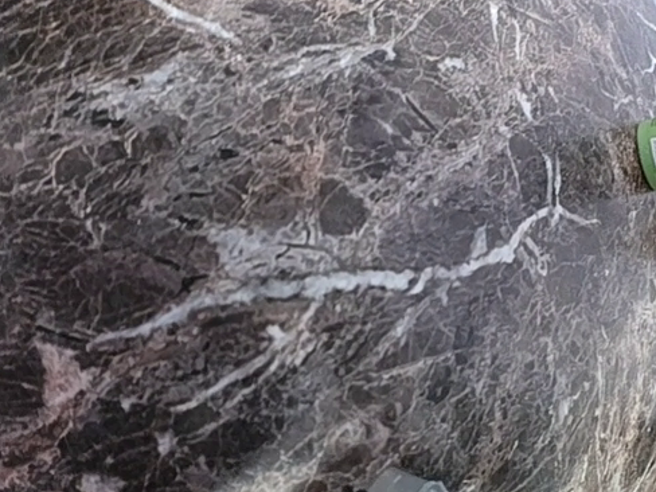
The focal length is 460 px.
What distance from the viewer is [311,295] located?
0.12m

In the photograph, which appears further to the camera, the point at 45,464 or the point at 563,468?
the point at 563,468

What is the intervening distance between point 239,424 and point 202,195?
58mm

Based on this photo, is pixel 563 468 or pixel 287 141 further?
pixel 563 468

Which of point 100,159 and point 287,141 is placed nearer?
point 100,159

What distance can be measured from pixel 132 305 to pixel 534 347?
0.501 feet

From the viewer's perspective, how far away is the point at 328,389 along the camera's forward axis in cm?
12.3

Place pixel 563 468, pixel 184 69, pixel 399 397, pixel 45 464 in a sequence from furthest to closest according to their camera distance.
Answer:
pixel 563 468, pixel 399 397, pixel 184 69, pixel 45 464

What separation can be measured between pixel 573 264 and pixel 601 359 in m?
0.06

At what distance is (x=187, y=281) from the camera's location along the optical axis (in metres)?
0.11

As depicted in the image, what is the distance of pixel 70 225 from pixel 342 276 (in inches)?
2.86

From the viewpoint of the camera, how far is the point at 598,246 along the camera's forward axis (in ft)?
0.69

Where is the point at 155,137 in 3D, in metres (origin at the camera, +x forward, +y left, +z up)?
(0.105, 0.042, 0.027)

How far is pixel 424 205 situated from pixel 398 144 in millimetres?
21

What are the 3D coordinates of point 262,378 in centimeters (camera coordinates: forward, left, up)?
(11.4, 1.6, -3.4)

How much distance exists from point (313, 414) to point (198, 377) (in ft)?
0.11

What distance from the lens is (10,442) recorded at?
0.08 metres

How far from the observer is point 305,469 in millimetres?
117

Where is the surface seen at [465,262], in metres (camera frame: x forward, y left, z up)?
(0.155, -0.048, -0.006)

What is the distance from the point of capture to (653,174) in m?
0.25

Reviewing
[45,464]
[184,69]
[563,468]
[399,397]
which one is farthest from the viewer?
[563,468]

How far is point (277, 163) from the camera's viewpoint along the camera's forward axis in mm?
122

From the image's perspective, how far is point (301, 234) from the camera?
12.3 cm
